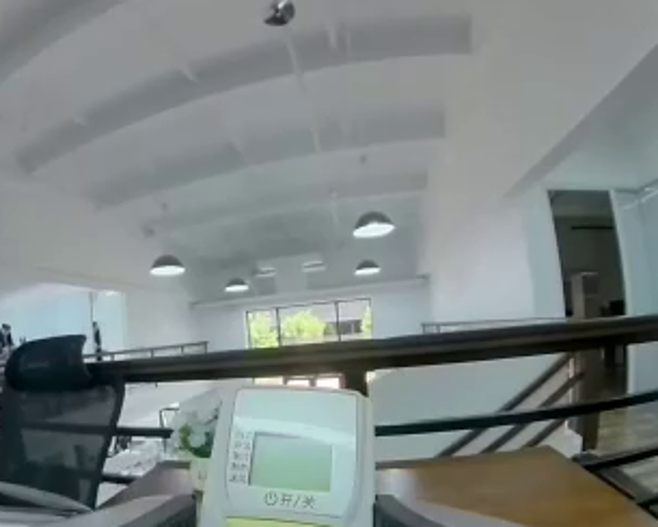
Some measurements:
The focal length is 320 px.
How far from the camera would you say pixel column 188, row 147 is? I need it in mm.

3912 millimetres

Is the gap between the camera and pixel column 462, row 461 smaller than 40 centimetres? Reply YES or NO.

NO

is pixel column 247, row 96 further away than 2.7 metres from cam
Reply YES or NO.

YES

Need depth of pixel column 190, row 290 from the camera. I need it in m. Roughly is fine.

5.93 metres

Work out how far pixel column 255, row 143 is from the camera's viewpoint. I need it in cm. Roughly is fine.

407 centimetres

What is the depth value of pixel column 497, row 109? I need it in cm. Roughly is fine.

281 centimetres

